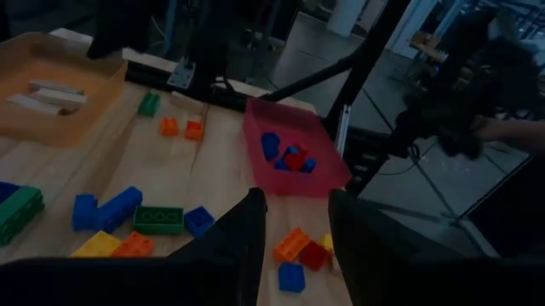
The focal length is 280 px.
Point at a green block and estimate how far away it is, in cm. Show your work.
Pixel: (157, 220)
Edges: (134, 220), (183, 220)
Size in pixels = 183 - 134 = 49 px
True size ~ 6.4 cm
Depth = focal length * true size / size in pixels = 280 * 6.4 / 49 = 36.6 cm
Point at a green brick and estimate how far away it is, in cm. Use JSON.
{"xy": [148, 107], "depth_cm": 57.1}
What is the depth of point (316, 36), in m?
5.073
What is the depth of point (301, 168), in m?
0.577
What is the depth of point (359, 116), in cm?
322.0
